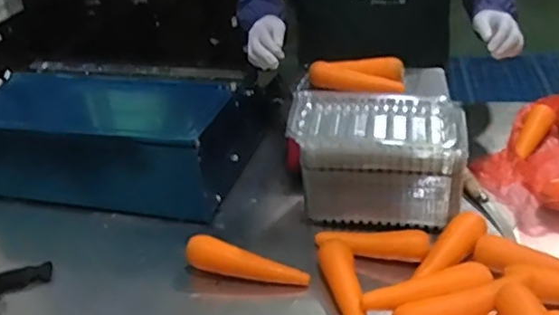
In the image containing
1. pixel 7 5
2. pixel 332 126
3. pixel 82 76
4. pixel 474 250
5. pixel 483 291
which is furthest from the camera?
pixel 7 5

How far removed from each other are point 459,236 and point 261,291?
29.9cm

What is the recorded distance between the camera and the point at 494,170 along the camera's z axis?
1.03 meters

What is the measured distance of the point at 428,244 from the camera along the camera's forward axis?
2.826 ft

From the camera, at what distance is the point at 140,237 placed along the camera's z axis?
96.1cm

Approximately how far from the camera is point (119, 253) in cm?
92.7

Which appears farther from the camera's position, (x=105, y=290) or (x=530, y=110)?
(x=530, y=110)

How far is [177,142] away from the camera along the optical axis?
3.038 feet

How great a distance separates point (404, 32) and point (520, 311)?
78.5cm

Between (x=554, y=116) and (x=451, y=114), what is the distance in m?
0.34

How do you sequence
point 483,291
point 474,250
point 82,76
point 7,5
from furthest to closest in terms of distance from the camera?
1. point 7,5
2. point 82,76
3. point 474,250
4. point 483,291

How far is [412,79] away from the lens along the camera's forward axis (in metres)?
1.12

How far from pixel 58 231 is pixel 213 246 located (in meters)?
0.33

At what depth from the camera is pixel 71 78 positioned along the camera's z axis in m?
1.18

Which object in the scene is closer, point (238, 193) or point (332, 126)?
point (332, 126)

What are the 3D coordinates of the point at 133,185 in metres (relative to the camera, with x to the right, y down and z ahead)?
(-0.290, 0.055, 1.166)

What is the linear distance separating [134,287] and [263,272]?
189 mm

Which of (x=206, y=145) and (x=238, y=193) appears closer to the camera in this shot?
(x=206, y=145)

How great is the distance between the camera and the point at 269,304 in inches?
32.33

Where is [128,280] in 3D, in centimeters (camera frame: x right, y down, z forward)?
(-22.2, 18.1, 86.9)

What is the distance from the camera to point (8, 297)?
87.5 centimetres

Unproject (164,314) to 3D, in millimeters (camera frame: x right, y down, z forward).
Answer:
(-159, 216, 811)

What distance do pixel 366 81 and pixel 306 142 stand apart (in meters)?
0.31
